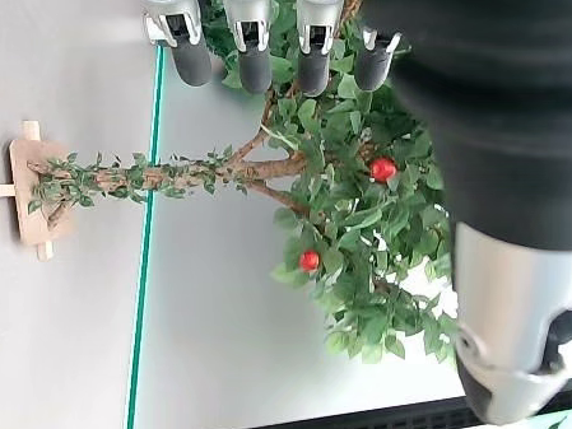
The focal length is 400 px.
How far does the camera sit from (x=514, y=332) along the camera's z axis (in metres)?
0.07

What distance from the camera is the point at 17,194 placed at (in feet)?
1.97

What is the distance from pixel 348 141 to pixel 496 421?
49.8cm

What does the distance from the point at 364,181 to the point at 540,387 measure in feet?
1.53

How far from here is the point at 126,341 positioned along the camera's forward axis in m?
1.02

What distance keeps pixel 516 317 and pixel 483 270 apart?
0.01 meters

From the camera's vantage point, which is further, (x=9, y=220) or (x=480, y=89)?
(x=9, y=220)

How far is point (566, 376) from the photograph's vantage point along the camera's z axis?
75 mm

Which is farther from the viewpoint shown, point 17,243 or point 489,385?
point 17,243

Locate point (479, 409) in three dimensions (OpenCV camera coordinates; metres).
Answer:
(0.045, 0.045, 0.092)

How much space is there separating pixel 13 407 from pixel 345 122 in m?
0.62

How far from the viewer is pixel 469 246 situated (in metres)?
0.07

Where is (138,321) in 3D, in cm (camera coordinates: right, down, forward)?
(-37.8, 27.5, 106.7)

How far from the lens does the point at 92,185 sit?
0.62m

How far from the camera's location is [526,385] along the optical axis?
79 mm

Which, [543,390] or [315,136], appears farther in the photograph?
[315,136]

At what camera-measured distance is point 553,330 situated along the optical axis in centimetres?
7.1

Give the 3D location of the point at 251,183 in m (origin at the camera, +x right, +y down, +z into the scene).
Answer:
(-0.056, -0.051, 0.658)

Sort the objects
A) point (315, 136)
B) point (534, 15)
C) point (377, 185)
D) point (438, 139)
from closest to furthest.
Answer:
point (534, 15), point (438, 139), point (377, 185), point (315, 136)

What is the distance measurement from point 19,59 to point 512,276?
820mm

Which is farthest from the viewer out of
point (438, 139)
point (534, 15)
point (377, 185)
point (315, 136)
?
point (315, 136)

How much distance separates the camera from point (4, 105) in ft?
2.08

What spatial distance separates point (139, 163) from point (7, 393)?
368mm
